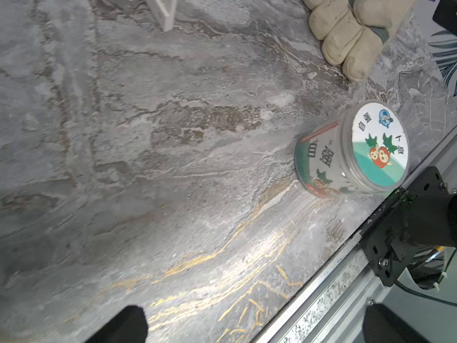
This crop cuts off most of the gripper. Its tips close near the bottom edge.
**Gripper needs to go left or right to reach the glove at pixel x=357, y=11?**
I'd say right.

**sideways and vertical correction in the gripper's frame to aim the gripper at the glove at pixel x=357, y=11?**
Move the gripper 145 mm to the right and 139 mm up.

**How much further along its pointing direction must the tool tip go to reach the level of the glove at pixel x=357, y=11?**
343 mm from the fingertips.

